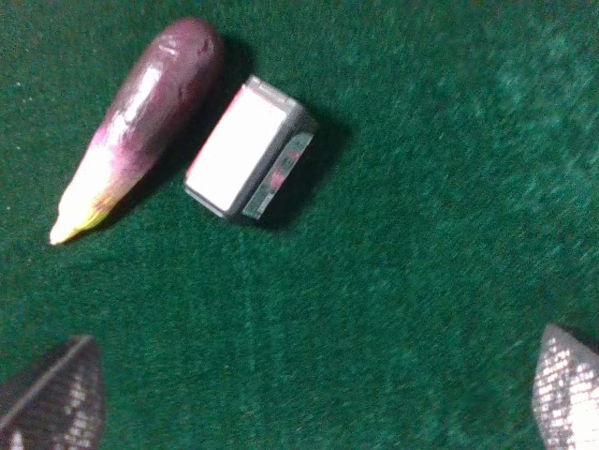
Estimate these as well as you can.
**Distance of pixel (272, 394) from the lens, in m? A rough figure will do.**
roughly 0.36 metres

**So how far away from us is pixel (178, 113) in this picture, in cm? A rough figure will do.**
roughly 35 centimetres

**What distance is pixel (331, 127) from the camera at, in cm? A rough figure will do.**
roughly 36 centimetres

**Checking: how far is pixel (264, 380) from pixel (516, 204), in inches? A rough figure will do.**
roughly 7 inches

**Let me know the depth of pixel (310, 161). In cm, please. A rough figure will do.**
roughly 36 centimetres

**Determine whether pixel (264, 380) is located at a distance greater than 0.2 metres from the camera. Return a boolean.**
true

